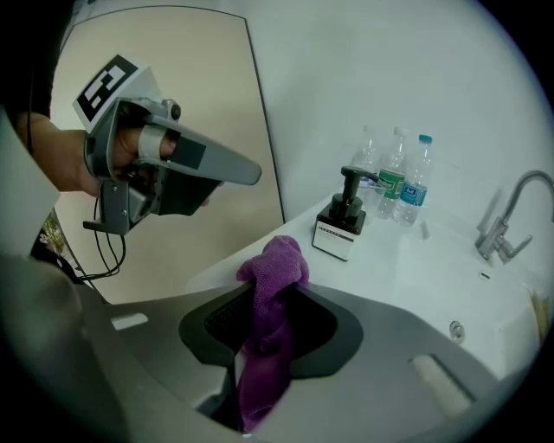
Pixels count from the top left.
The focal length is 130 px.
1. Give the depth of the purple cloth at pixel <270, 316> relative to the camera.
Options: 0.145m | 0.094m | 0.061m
0.094m
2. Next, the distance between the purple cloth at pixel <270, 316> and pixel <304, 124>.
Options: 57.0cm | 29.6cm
57.0cm
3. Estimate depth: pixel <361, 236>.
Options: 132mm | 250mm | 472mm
250mm
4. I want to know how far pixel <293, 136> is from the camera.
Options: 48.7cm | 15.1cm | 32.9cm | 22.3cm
48.7cm
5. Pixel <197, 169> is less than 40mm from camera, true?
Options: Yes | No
No
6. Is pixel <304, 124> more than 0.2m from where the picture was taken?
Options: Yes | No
Yes
